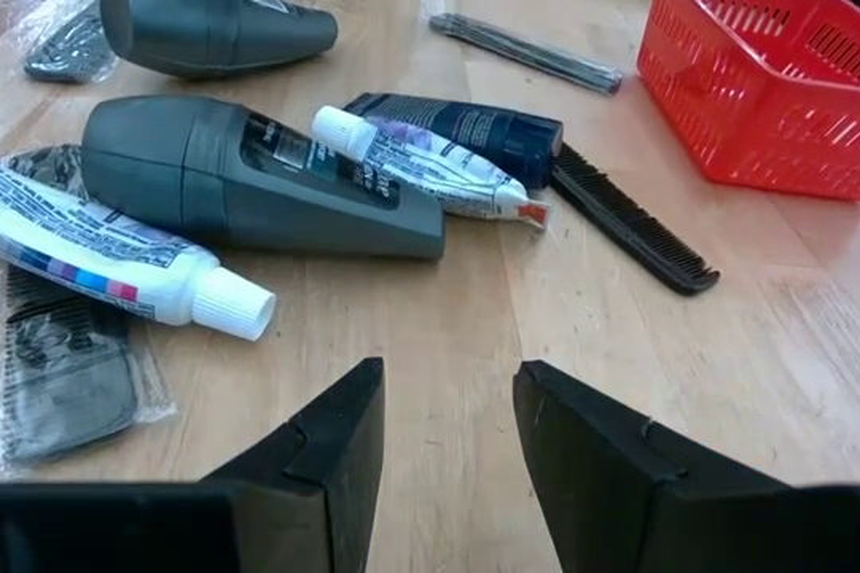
1. What's the real length of the dark grey bottle at (252, 175), longest dimension (centimeters)?
11.1
2. How wide is the dark grey bottle at (252, 175), for grasping purposes (centimeters)?
3.9
3. Measure how far the black comb at (634, 239) and the dark grey bottle at (252, 175) are from each other. I need it in centimeters.
14.5
